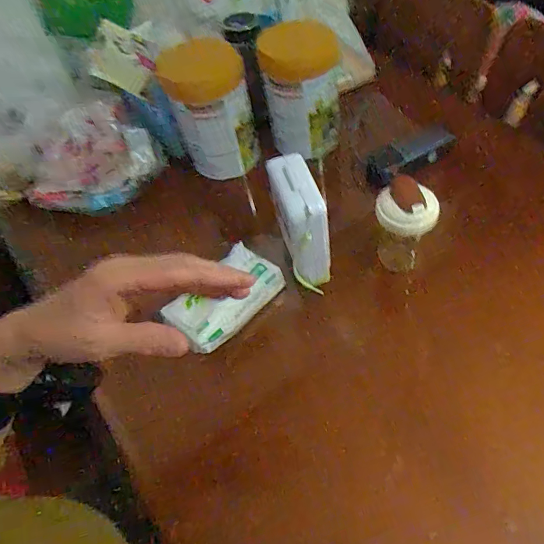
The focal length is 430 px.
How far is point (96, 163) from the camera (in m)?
0.666
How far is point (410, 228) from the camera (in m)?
0.569
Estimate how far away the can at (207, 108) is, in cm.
74.8
